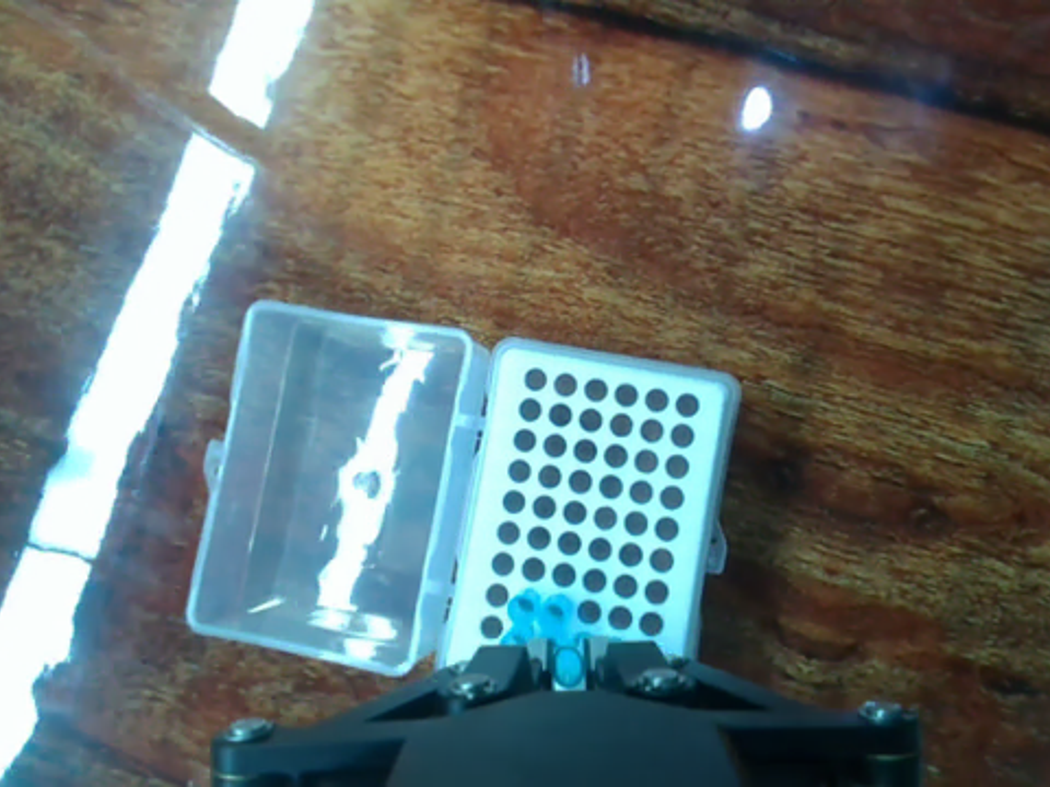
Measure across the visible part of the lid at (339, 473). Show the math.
Physical size: about 13.4 cm
Endpoints: (305, 654), (369, 319)
Size in pixels = sqrt((369 - 305)^2 + (654 - 319)^2) = 341 px
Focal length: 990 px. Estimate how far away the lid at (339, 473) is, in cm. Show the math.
Distance from the camera = focal length * physical size / size in pixels = 990 * 13.4 / 341 = 38.9 cm
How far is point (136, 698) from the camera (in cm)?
39.0
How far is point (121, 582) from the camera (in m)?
0.394
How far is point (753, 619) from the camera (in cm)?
38.3
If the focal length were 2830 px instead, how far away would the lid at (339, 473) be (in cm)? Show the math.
Distance from the camera = focal length * physical size / size in pixels = 2830 * 13.4 / 341 = 111.2 cm
